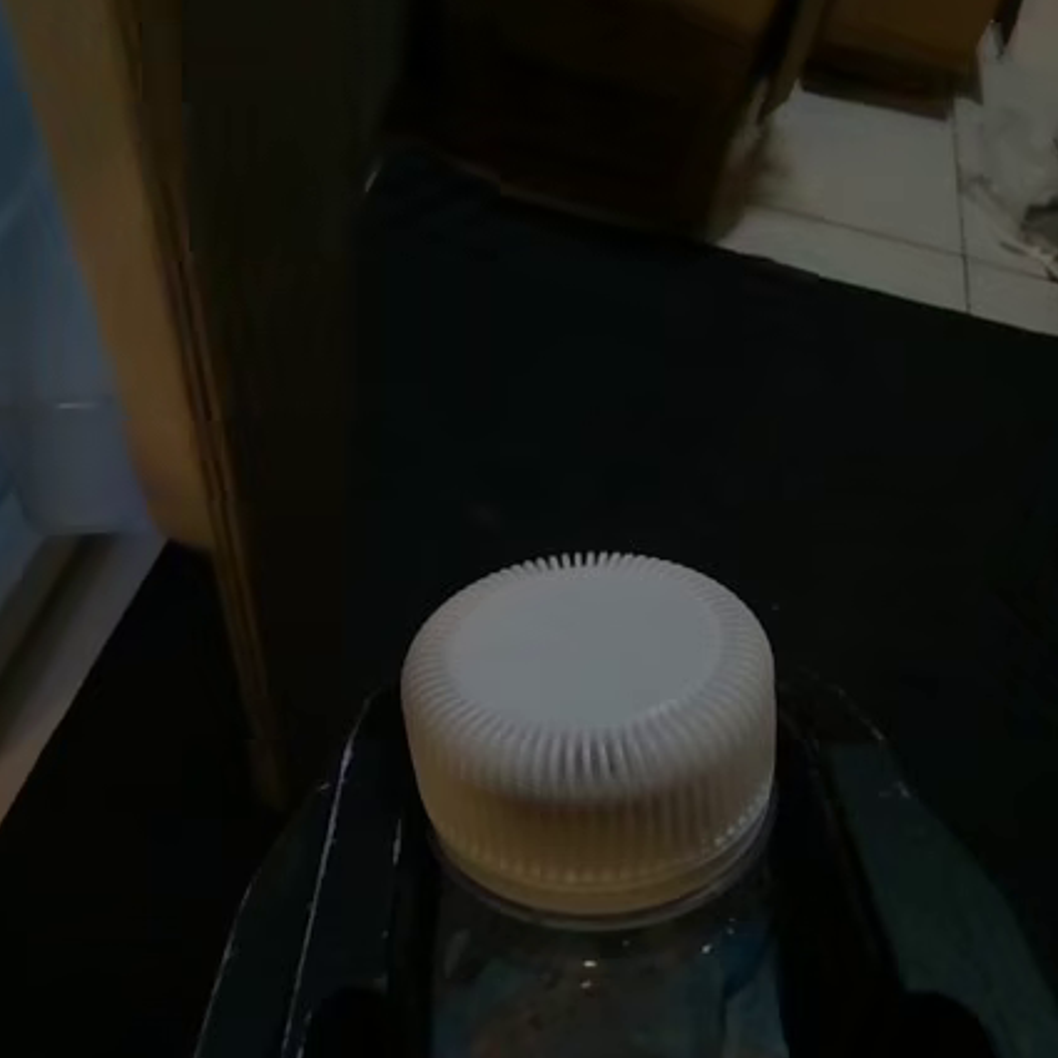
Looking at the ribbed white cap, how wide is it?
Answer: 26 mm
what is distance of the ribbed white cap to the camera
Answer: 69 mm
